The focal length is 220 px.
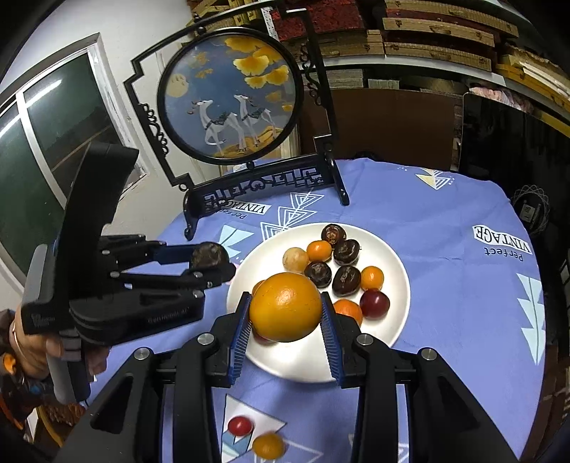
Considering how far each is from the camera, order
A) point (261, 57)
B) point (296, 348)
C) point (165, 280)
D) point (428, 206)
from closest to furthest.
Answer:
point (165, 280)
point (296, 348)
point (261, 57)
point (428, 206)

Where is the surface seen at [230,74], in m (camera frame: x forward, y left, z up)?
(0.320, 0.106, 0.321)

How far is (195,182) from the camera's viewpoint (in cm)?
143.4

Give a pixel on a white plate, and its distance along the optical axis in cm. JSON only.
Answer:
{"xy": [392, 321], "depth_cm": 23.8}

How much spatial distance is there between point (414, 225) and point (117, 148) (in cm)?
42.6

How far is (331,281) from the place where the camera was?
0.318m

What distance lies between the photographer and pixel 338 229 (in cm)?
34.8

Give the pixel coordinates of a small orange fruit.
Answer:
[268, 445]

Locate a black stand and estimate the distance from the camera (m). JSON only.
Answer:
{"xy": [232, 96], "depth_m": 0.353}

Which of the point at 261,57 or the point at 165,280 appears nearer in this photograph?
the point at 165,280

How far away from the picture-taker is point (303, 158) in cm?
45.7

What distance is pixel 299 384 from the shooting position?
9.06 inches

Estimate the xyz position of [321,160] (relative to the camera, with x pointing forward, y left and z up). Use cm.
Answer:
(46.0, -7.8, 18.2)

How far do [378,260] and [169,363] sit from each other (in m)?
0.309

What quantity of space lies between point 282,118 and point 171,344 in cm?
46.6

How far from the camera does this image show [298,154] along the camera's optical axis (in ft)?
3.811

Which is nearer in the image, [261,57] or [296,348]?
[296,348]

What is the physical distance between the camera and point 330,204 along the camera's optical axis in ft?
1.527

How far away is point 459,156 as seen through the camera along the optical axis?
74.0 cm

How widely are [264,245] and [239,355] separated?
0.964 ft

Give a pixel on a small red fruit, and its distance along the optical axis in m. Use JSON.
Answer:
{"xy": [239, 426], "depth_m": 0.184}
